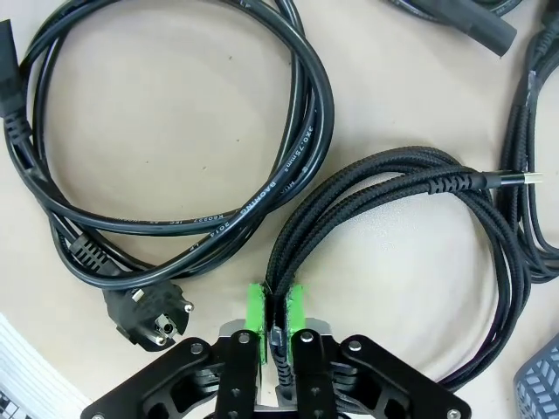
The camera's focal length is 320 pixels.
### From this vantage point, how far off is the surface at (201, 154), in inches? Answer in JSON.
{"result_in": 5.4}

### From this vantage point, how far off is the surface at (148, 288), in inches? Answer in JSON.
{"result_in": 5.2}

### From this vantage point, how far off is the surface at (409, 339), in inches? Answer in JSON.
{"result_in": 7.0}

